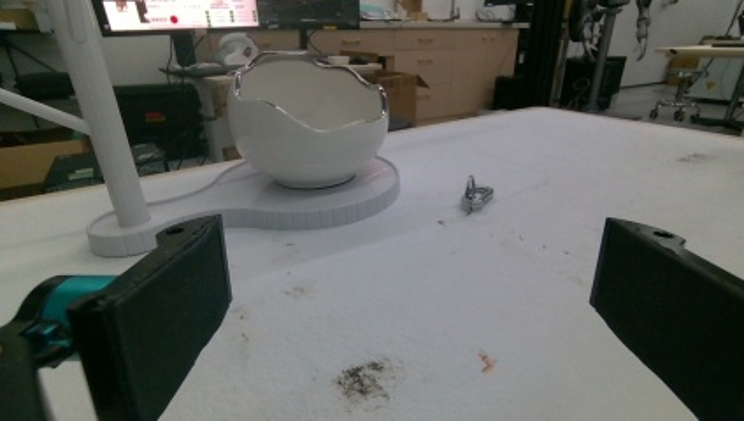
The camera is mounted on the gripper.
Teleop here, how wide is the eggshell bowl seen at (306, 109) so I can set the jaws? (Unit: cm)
The width of the eggshell bowl seen at (306, 109) is 12.3 cm.
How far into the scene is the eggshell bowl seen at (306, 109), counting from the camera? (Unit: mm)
In camera coordinates, the eggshell bowl seen at (306, 109) has a depth of 371 mm.
